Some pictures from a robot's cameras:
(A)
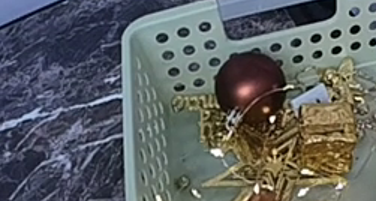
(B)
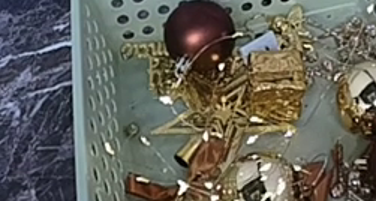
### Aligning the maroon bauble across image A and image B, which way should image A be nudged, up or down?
up

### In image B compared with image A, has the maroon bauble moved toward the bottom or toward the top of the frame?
toward the top

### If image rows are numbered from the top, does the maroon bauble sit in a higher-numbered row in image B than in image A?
no

